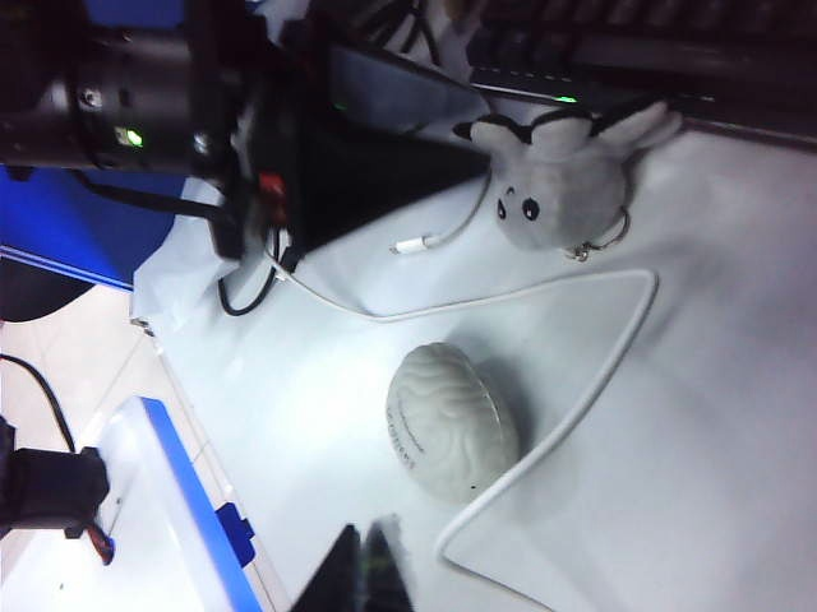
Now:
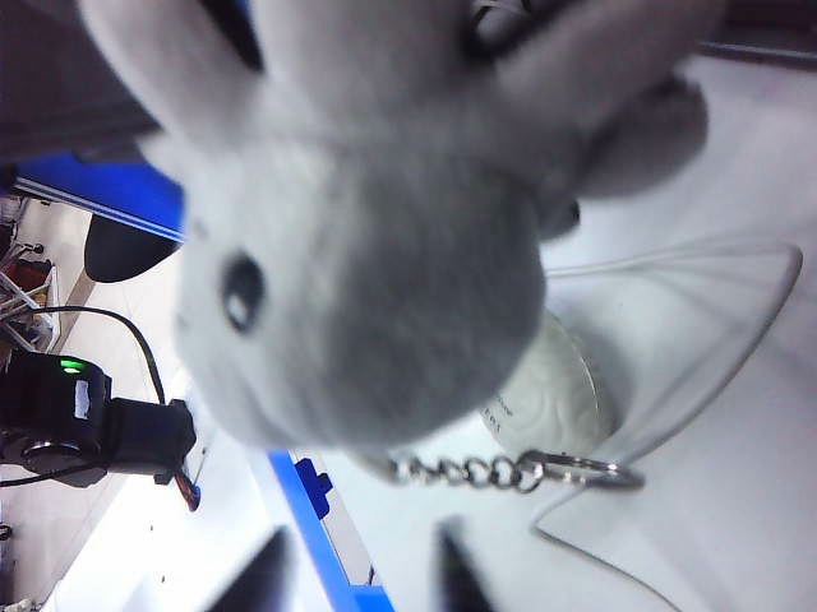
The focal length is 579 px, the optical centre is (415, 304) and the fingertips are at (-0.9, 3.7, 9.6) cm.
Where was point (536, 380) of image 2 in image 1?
[444, 417]
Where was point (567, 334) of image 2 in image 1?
[475, 372]
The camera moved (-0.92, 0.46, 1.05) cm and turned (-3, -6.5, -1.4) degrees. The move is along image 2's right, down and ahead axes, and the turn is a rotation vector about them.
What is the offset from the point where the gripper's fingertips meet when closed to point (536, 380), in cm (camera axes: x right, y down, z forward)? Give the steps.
Match in image 1: (444, 417)
Lens distortion: small
With the camera's turn undone = (444, 417) rotated by (3, 6.5, 1.4) degrees = (508, 388)
Disparity in x = 508 − 536 = -28 px
Pixels from centre = 508 − 415 = 93 px
Depth = (focal length × move right − pixels from centre × move ahead) ÷ disparity = (579 × (-0.92) − 93 × 1.05) ÷ (-28) = (-532.68 − 97.65) ÷ (-28) = -630.33 ÷ (-28) = 22.5 cm
Right of the camera = (x − centre x) × depth ÷ focal length = (536 − 415) × 22.5 ÷ 579 = 4.7 cm
Down from the camera = (y − centre y) × depth ÷ focal length = (380 − 304) × 22.5 ÷ 579 = 3.0 cm
Offset = (right, down, depth) − fingertips = (4.7, 3.0, 22.5) − (-0.9, 3.7, 9.6) = (5.6, -0.7, 12.9) cm
Is that point where the fingertips would close? no
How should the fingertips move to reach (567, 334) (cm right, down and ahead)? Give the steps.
Match in image 1: (475, 372)
Lens distortion: small
With the camera's turn undone = (475, 372) rotated by (3, 6.5, 1.4) degrees = (541, 345)
Disparity in x = 541 − 567 = -26 px
Pixels from centre = 541 − 415 = 126 px
Depth = (focal length × move right − pixels from centre × move ahead) ÷ disparity = (579 × (-0.92) − 126 × 1.05) ÷ (-26) = (-532.68 − 132.3) ÷ (-26) = -664.98 ÷ (-26) = 25.6 cm
Right of the camera = (x − centre x) × depth ÷ focal length = (567 − 415) × 25.6 ÷ 579 = 6.7 cm
Down from the camera = (y − centre y) × depth ÷ focal length = (334 − 304) × 25.6 ÷ 579 = 1.3 cm
Offset = (right, down, depth) − fingertips = (6.7, 1.3, 25.6) − (-0.9, 3.7, 9.6) = (7.6, -2.4, 16.0) cm
Is that point where the fingertips would close? no
